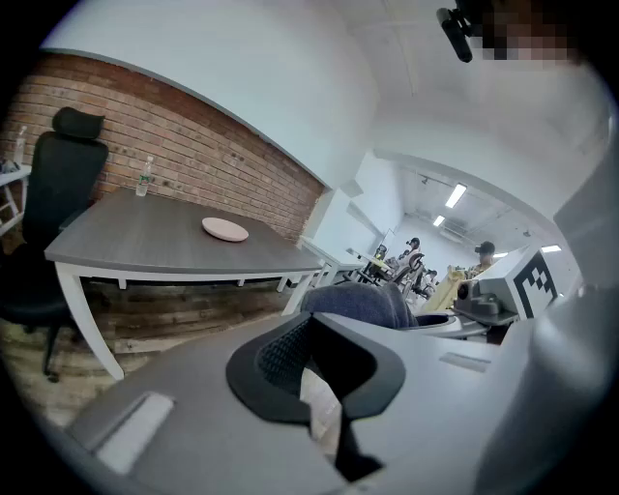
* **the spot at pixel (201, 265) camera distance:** 15.4 inches
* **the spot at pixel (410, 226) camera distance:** 201.4 inches
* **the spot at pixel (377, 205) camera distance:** 114.3 inches
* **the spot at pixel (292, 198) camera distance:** 60.2 inches
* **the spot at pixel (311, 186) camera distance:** 64.5 inches
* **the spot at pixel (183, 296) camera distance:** 36.5 inches
